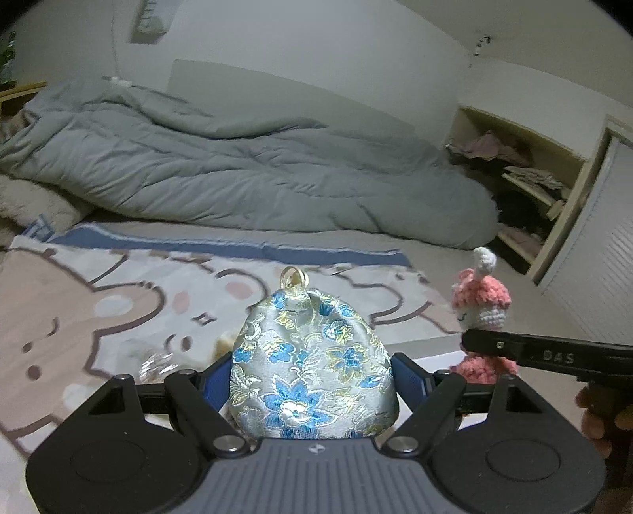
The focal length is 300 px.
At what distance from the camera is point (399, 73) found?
1079mm

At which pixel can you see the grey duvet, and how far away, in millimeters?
[237, 178], 709 millimeters

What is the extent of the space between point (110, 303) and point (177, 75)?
0.95 m

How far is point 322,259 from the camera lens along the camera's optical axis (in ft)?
2.23

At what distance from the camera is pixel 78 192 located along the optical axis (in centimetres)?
47.1

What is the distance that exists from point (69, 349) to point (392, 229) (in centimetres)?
91.2

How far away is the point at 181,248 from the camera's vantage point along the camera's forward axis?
0.53 metres

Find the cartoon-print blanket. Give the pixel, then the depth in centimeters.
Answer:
(118, 308), 38.2 centimeters

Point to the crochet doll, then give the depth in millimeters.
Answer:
(480, 300), 203 millimeters

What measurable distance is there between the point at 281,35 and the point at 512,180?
1.17 meters

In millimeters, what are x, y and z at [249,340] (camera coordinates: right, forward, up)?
(-31, 134, -24)

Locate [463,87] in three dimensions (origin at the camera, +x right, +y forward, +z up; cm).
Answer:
(80.1, 118.5, 109.7)

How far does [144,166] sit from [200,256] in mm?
290

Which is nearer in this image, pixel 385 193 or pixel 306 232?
pixel 306 232

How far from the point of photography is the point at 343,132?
41.07 inches

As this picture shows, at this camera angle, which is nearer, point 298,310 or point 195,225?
point 298,310

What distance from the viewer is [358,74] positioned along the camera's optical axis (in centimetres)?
104.2

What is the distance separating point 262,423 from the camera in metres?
0.11

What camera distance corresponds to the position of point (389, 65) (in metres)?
1.04

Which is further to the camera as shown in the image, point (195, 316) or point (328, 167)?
point (328, 167)
